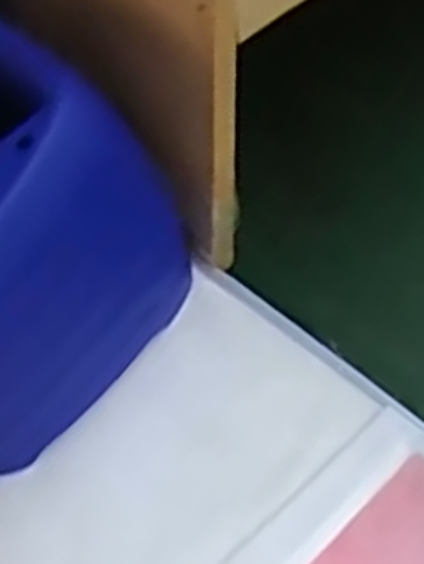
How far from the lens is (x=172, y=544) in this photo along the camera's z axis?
1.448ft

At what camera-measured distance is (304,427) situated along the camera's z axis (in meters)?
0.485

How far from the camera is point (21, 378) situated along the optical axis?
1.420ft

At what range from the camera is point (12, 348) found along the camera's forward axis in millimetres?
421

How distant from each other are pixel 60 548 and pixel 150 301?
5.16 inches

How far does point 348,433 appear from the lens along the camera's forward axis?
0.481 metres

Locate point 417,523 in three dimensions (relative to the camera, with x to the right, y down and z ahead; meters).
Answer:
(0.095, 0.111, 0.447)

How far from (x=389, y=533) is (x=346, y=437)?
0.177 ft

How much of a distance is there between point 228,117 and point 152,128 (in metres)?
0.051

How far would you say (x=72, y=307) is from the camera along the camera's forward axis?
44.3 cm

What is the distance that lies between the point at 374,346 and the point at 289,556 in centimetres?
13.6

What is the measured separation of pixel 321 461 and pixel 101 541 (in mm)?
111

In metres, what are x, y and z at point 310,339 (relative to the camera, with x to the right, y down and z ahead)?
(0.053, 0.031, 0.529)

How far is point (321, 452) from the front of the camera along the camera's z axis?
1.559 feet

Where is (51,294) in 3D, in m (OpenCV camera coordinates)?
(-0.069, 0.006, 0.428)

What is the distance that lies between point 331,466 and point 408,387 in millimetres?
67

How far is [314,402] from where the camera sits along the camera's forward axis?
0.496m

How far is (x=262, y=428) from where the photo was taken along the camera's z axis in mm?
484
